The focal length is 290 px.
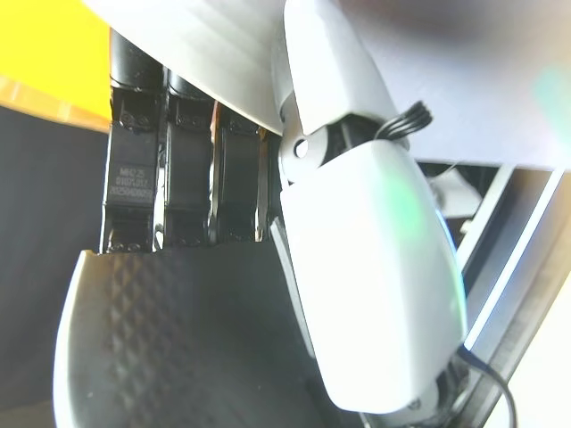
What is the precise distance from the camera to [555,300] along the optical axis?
1.255 ft

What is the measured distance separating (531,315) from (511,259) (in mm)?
91

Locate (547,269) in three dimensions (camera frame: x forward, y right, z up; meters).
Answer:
(0.398, 0.384, -0.059)

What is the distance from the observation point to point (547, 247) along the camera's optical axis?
0.405 m

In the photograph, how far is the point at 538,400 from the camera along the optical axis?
1.209 feet

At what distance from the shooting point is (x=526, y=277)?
0.418 metres

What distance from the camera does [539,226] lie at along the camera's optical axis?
1.387ft

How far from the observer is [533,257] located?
41.8cm

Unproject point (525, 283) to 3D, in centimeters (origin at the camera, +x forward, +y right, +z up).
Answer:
(41.6, 36.5, -8.1)

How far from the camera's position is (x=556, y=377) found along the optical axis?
1.188 ft

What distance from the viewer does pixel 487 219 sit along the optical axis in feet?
1.655

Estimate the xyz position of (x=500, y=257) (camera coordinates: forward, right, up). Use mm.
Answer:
(459, 356, -46)

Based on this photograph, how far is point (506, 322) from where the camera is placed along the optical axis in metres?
0.421

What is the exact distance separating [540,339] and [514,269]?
0.106m
